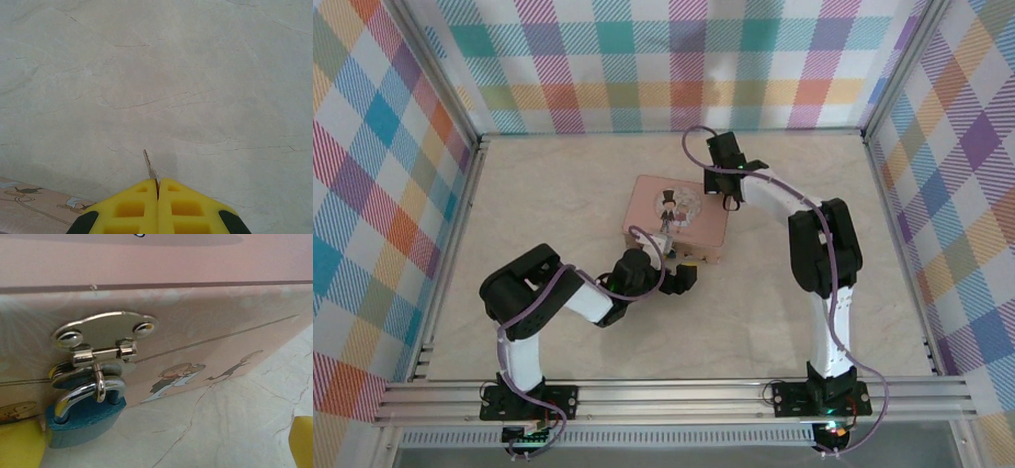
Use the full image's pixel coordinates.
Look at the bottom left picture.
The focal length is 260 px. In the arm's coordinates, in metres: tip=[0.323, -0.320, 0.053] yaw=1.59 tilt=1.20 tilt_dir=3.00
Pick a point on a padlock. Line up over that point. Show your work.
Padlock: at (84, 420)
Spot straight below the gripper: (138, 455)
Offset right in the picture ≈ -0.030 m
Offset up in the picture ≈ -0.001 m
Picture right, in the arm's axes = (cos(yaw), sin(yaw)) = (cos(1.59), sin(1.59)) = (-0.019, 1.000)
Picture up, in the arm's axes = (-sin(yaw), cos(yaw)) = (-1.000, -0.019)
Move = offset right · picture right + offset up · picture up = -0.030 · (-0.019, 1.000) + (-0.001) · (-1.000, -0.019) = (0.002, -0.030) m
Target = tip + move = (0.323, -0.320) + (0.002, -0.030) = (0.325, -0.350) m
Length of the move = √(0.002² + (-0.030)²) = 0.030 m
Lined up before moving (within 0.02 m)? 0.030 ≥ 0.02, so no
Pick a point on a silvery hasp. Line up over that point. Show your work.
Silvery hasp: at (104, 330)
Spot straight below the gripper: (138, 455)
Offset right in the picture ≈ -0.032 m
Offset up in the picture ≈ 0.005 m
Picture right, in the arm's axes = (cos(yaw), sin(yaw)) = (cos(1.59), sin(1.59)) = (-0.019, 1.000)
Picture up, in the arm's axes = (-sin(yaw), cos(yaw)) = (-1.000, -0.019)
Move = offset right · picture right + offset up · picture up = -0.032 · (-0.019, 1.000) + 0.005 · (-1.000, -0.019) = (-0.004, -0.032) m
Target = tip + move = (0.323, -0.320) + (-0.004, -0.032) = (0.319, -0.352) m
Length of the move = √((-0.004)² + (-0.032)²) = 0.032 m
Lined up before moving (within 0.02 m)? 0.032 ≥ 0.02, so no
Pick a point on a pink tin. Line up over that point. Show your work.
Pink tin: at (174, 248)
Spot straight below the gripper: (138, 455)
Offset right in the picture ≈ -0.019 m (measured parallel to the ground, though from here the point appears right of the landing spot)
Offset up in the picture ≈ 0.027 m
Picture right, in the arm's axes = (cos(yaw), sin(yaw)) = (cos(1.59), sin(1.59)) = (-0.019, 1.000)
Picture up, in the arm's axes = (-sin(yaw), cos(yaw)) = (-1.000, -0.019)
Move = offset right · picture right + offset up · picture up = -0.019 · (-0.019, 1.000) + 0.027 · (-1.000, -0.019) = (-0.027, -0.020) m
Target = tip + move = (0.323, -0.320) + (-0.027, -0.020) = (0.296, -0.340) m
Length of the move = √((-0.027)² + (-0.020)²) = 0.034 m
Lined up before moving (within 0.02 m)? 0.034 ≥ 0.02, so no
